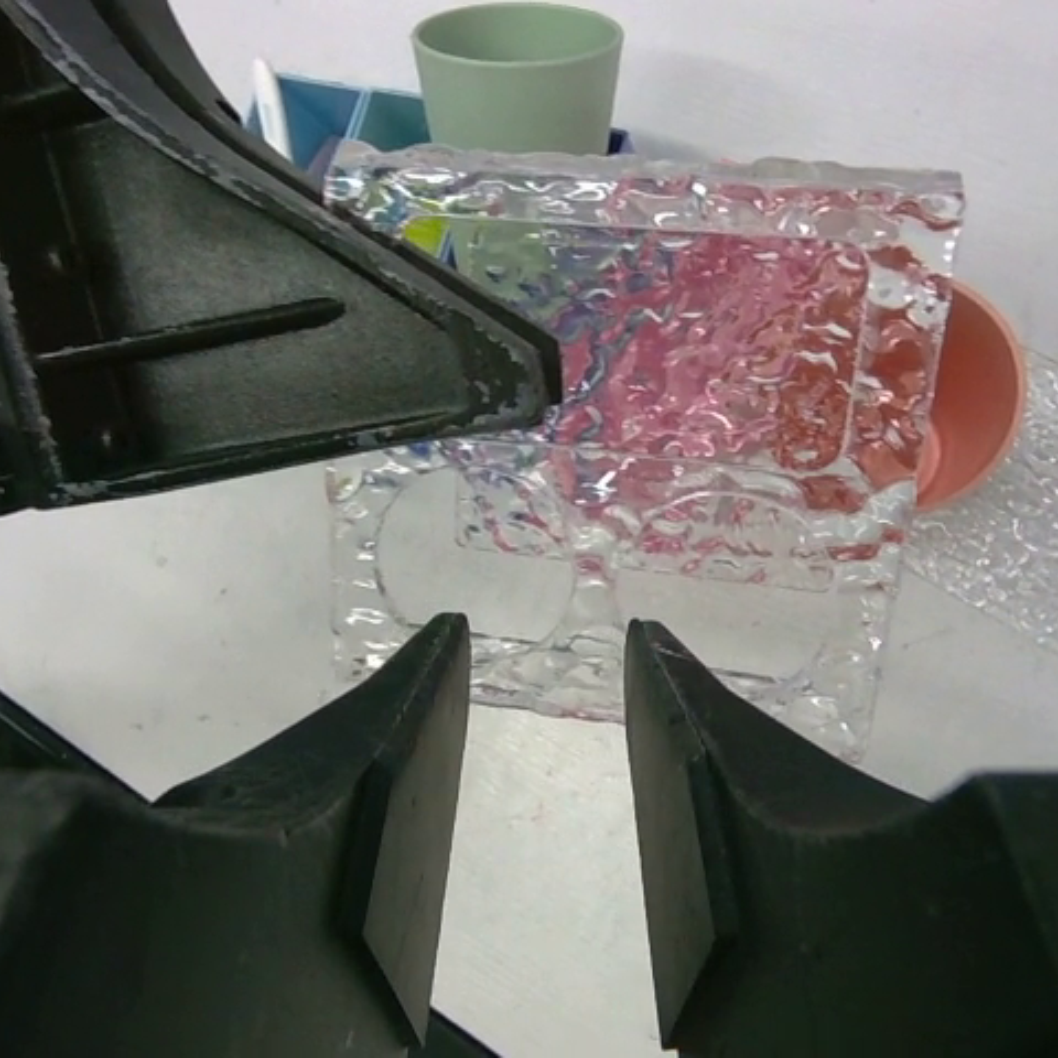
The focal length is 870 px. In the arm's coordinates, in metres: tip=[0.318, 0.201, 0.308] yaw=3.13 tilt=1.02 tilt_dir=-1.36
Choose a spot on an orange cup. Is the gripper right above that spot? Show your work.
Orange cup: pixel (977, 402)
Going straight down, the gripper lands at: (554, 634)
Offset right in the picture ~ 0.099 m
Offset up in the picture ~ 0.087 m
Picture right, in the arm's axes = (cos(yaw), sin(yaw)) = (cos(3.13), sin(3.13)) = (-1.000, 0.012)
Picture up, in the arm's axes = (-sin(yaw), cos(yaw)) = (-0.012, -1.000)
Move = offset right * picture right + offset up * picture up = 0.099 * (-1.000, 0.012) + 0.087 * (-0.012, -1.000) = (-0.100, -0.086) m
New position = tip + move = (0.318, 0.201) + (-0.100, -0.086) = (0.218, 0.115) m
Distance to move = sqrt((-0.100)**2 + (-0.086)**2) = 0.132 m
Lined up (within 0.02 m)? 0.132 >= 0.02, so no
